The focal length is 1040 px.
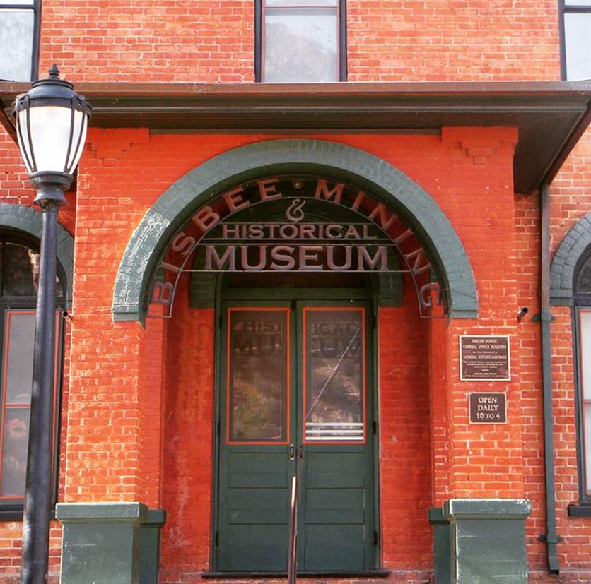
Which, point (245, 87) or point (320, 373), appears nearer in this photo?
point (245, 87)

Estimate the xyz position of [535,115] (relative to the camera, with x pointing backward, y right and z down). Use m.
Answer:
(-8.80, 2.02, -1.49)

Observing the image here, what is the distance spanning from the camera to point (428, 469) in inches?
395

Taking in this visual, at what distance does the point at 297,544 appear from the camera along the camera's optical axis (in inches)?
390

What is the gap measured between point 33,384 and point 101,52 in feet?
14.4

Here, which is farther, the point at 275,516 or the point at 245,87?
the point at 275,516

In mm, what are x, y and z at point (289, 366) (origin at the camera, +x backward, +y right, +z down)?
(-10398, -60, 740)

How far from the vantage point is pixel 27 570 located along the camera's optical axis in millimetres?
6016

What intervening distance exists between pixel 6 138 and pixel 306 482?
4515mm

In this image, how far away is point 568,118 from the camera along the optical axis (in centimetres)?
889

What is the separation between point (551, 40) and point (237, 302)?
3.96 m

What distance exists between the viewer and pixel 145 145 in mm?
9078

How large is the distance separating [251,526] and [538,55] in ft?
17.2

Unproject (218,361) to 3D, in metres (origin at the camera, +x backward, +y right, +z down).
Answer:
(-10.29, -0.76, 0.69)

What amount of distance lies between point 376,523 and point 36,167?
16.9ft

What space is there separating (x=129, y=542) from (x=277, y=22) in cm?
506

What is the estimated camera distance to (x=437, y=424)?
9.69 meters

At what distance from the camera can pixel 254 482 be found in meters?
10.1

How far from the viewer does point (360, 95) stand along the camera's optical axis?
857cm

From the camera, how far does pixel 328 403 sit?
10375 millimetres

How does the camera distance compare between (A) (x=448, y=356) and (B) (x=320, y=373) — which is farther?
(B) (x=320, y=373)
